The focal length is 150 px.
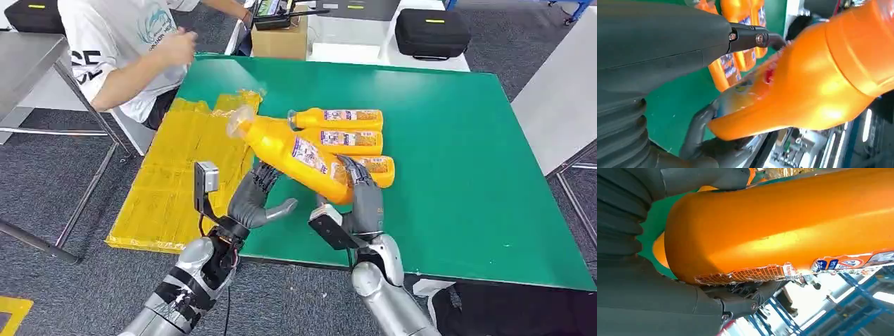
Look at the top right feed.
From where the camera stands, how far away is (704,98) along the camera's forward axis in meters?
0.44

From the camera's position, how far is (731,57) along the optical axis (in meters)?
0.39
